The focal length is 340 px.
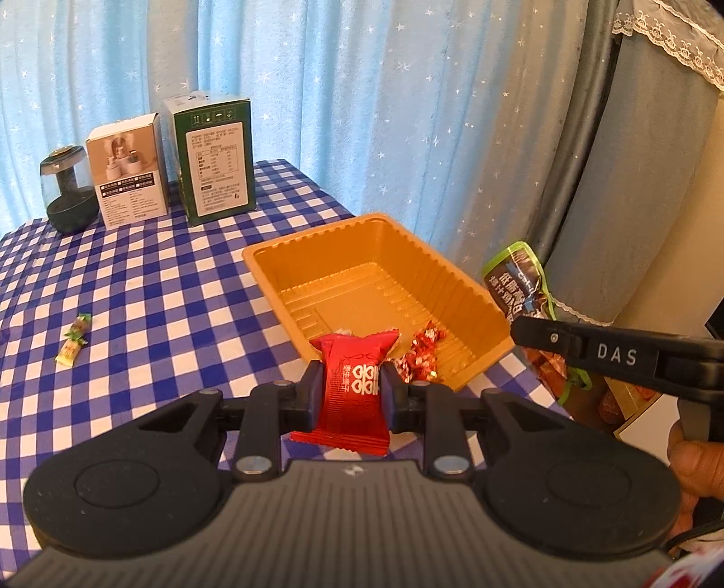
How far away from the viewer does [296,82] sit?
0.705 meters

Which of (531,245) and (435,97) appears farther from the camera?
(531,245)

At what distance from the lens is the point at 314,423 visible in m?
0.099

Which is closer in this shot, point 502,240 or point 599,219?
point 599,219

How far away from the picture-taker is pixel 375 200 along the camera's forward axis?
100.2 cm

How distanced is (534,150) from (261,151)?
0.858 m

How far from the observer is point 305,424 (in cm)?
9.5

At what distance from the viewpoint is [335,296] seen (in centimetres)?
43.4

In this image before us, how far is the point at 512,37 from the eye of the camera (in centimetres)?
74.8

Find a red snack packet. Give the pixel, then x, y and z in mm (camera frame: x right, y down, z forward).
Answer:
(353, 385), at (0, 42, 140)

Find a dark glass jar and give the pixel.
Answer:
(68, 190)

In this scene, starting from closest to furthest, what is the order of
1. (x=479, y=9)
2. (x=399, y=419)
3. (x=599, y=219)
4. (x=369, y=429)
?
1. (x=399, y=419)
2. (x=369, y=429)
3. (x=479, y=9)
4. (x=599, y=219)

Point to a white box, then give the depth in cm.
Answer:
[129, 174], 48.7 cm

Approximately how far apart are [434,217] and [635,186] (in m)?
0.704

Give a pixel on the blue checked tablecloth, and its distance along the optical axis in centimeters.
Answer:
(159, 294), 40.6 centimeters

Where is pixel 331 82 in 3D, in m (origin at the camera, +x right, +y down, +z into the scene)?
(-0.055, -0.533, 0.770)

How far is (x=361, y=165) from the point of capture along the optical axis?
929 millimetres

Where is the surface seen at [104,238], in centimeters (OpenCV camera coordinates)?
(-45.6, -8.8, 49.7)

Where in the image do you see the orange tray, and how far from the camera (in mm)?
[362, 253], 481 mm

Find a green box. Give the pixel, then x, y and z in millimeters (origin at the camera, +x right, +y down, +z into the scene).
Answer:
(213, 161), at (-225, -202, 489)

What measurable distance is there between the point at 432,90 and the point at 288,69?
389 millimetres

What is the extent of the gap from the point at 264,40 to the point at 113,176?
0.452 metres

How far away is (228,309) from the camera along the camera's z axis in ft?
1.322
